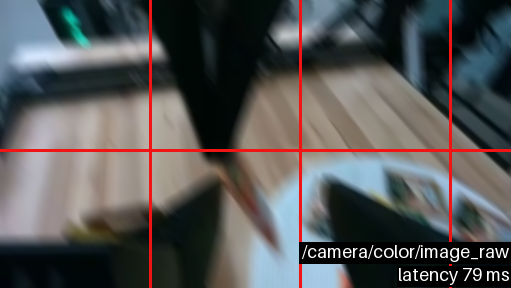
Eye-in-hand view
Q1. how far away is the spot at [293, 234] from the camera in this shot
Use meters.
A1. 0.313

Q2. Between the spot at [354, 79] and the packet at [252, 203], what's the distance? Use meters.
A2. 0.493

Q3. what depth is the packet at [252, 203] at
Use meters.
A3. 0.121

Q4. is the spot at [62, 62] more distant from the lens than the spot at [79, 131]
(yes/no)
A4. Yes.

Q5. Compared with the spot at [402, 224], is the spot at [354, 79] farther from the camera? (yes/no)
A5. Yes.

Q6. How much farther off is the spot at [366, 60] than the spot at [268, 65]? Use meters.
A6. 0.076

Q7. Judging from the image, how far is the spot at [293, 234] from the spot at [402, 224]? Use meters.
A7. 0.259

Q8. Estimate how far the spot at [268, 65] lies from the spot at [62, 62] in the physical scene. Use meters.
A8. 0.377

